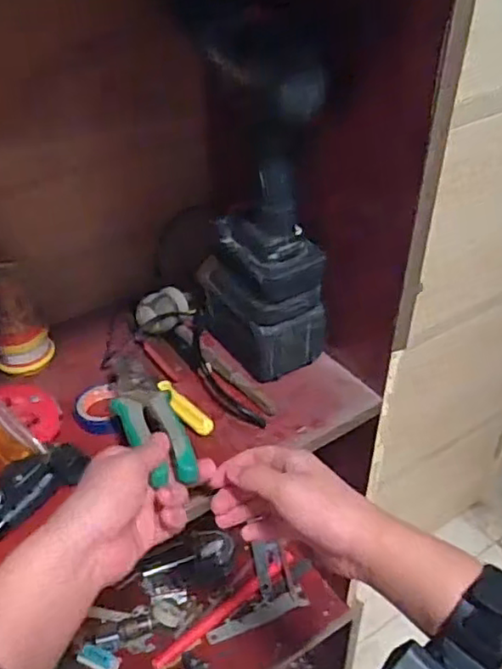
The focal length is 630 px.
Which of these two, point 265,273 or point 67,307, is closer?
point 265,273

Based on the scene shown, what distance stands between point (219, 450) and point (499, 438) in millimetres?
1384

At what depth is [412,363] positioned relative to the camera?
5.393ft

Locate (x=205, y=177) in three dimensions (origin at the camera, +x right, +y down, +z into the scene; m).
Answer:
(-0.050, -0.169, 0.692)

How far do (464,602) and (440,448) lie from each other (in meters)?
1.458

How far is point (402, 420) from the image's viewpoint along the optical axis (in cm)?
173.2

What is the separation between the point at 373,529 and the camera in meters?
0.386

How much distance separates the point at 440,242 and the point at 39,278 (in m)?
1.038

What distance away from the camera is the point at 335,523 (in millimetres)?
394

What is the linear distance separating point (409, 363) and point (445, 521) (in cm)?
52.8

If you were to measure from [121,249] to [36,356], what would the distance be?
0.154m

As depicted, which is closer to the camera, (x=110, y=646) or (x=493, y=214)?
(x=110, y=646)

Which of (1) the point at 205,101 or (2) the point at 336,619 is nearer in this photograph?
(1) the point at 205,101

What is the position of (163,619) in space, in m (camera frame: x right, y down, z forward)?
(-0.112, 0.365, 0.783)

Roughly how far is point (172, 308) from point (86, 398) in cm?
12.4

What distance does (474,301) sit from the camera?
5.016ft

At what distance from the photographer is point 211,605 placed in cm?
81.7

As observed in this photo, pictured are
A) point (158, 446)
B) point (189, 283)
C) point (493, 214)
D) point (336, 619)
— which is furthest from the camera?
point (493, 214)

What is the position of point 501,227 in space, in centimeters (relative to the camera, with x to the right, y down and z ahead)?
(54.3, -23.2, 141.3)

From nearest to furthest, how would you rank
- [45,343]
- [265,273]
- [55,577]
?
[55,577] → [265,273] → [45,343]

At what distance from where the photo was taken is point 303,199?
1.873 feet

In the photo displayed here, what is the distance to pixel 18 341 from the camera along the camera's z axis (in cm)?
60.7

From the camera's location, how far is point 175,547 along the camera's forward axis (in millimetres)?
875
